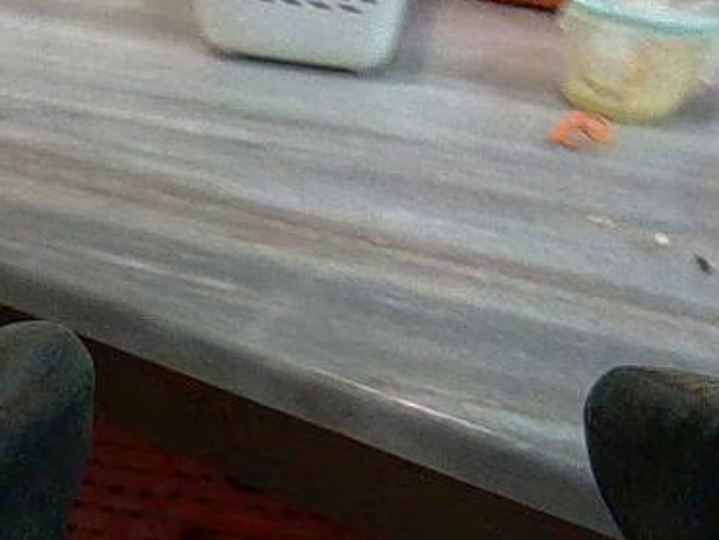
<question>Not the pixel distance, the real one: how far is point x=634, y=294 from point x=603, y=420 in inches? Round it. Tell me briefly.</question>
<answer>It comes to 5 in.</answer>
<question>Report the depth value at point x=603, y=420. Use inches. Round it. Tell me briefly.</question>
<answer>4 in.</answer>
<question>What's the range from the camera to point x=461, y=461 in inches? Round it. Tell me briefly.</question>
<answer>Looks like 7 in.</answer>
